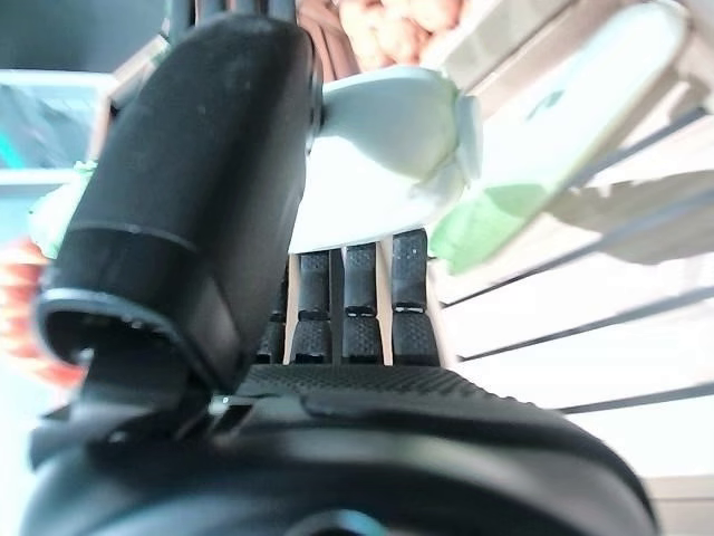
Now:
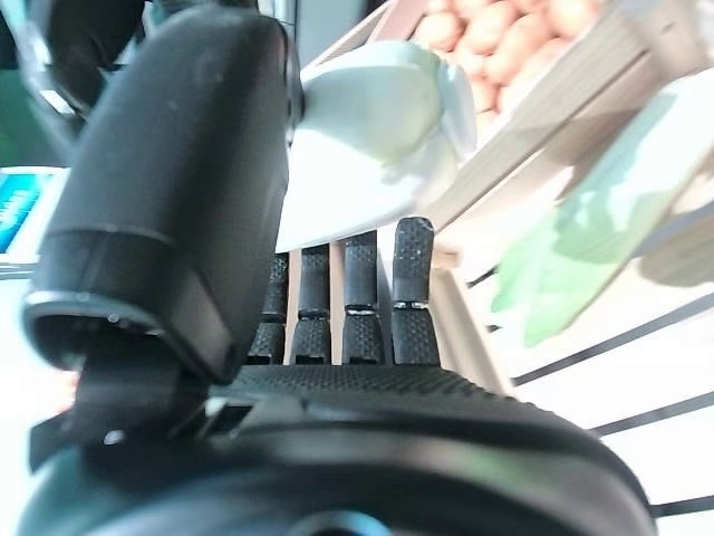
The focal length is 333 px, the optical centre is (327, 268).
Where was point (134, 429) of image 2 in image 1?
on the gripper
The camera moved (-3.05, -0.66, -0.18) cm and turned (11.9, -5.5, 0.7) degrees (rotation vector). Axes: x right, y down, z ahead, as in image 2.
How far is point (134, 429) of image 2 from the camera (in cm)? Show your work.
Same point in image 1: it moves with the camera, so can't triangulate
Estimated depth ≈ 5.1 cm
